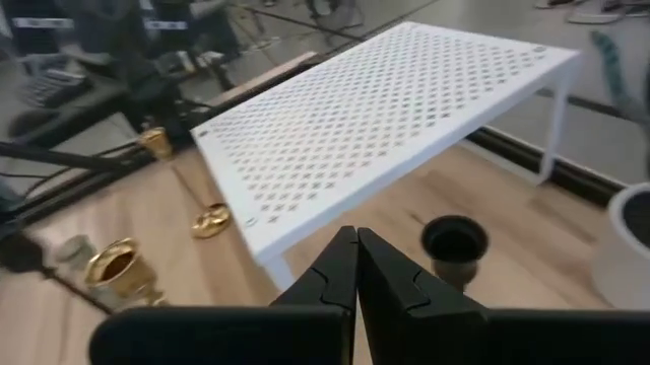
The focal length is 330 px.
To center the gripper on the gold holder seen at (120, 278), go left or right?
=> Left.
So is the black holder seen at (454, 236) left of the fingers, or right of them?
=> Right.
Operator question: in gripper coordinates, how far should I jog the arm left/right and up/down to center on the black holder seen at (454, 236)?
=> Right 5.7cm, down 3.1cm.
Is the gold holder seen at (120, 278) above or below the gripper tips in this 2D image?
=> Below.
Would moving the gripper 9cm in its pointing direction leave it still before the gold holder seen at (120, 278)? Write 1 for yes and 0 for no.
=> 0
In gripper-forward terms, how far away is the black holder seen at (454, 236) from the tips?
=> Roughly 5.8cm.
